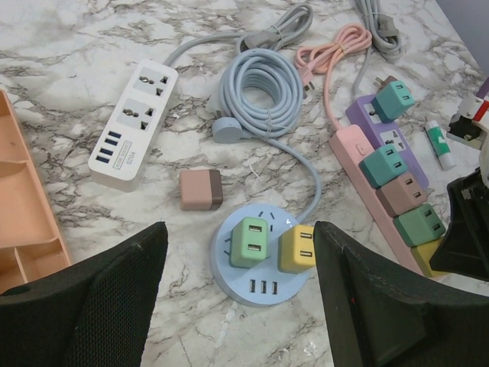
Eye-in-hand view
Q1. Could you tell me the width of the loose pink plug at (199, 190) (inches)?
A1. 1.8 in

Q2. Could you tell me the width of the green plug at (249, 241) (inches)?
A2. 1.4 in

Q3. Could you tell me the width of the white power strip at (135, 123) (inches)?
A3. 2.0 in

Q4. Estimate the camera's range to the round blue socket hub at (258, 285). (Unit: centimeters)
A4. 33.5 cm

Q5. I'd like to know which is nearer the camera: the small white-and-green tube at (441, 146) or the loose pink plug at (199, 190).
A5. the loose pink plug

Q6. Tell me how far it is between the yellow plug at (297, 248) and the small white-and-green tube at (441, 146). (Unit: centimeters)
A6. 35.0 cm

